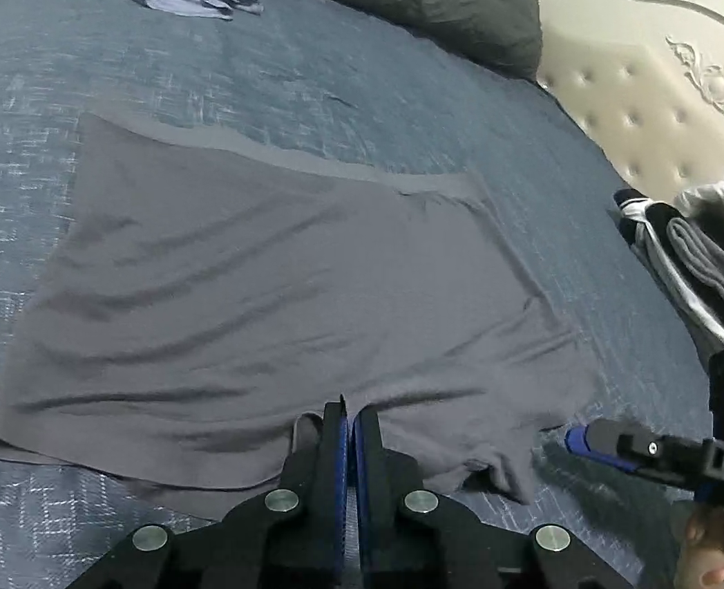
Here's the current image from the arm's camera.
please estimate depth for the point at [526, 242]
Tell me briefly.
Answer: About 38.4 centimetres.
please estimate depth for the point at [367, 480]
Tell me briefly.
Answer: About 8.8 centimetres.
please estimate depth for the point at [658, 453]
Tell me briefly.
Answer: About 19.3 centimetres.
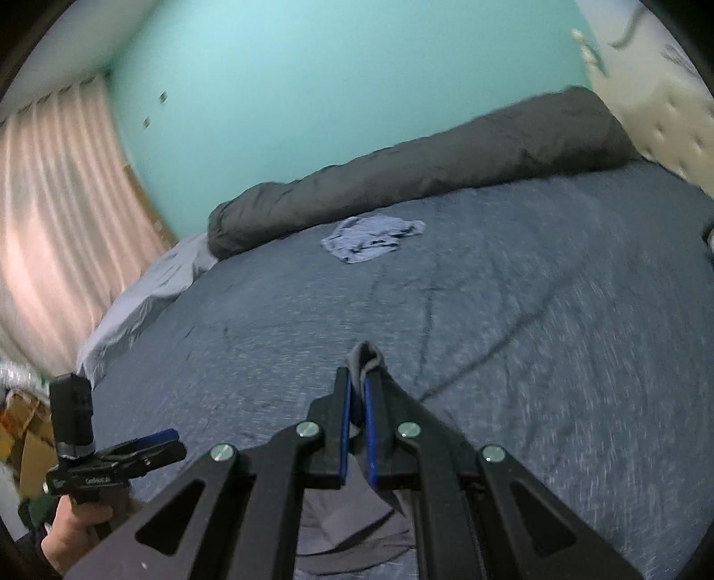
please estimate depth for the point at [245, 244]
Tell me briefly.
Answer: About 108.0 centimetres.
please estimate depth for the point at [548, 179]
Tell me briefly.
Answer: About 59.1 centimetres.
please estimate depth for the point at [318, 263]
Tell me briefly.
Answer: About 69.2 centimetres.
